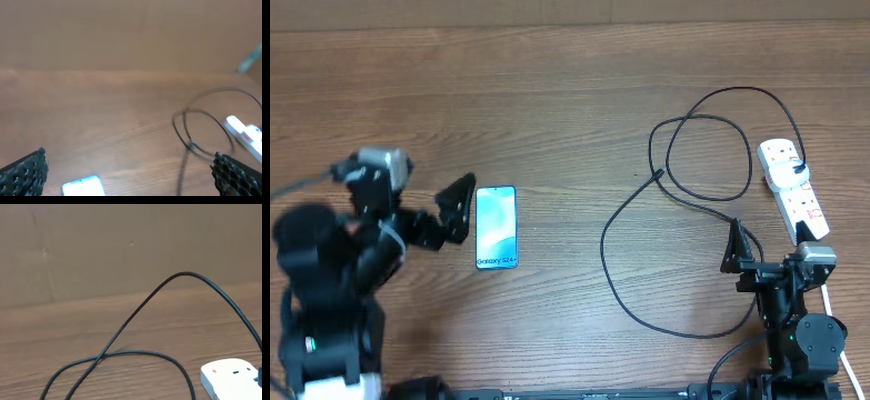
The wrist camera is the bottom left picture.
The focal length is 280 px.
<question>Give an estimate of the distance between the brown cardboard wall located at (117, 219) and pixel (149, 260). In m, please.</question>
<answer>Approximately 0.111m</answer>
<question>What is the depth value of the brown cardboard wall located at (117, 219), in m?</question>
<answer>Approximately 0.577m</answer>
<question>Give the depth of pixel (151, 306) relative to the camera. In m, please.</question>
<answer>Approximately 0.567m</answer>
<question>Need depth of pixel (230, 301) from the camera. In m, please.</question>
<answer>Approximately 0.265m</answer>
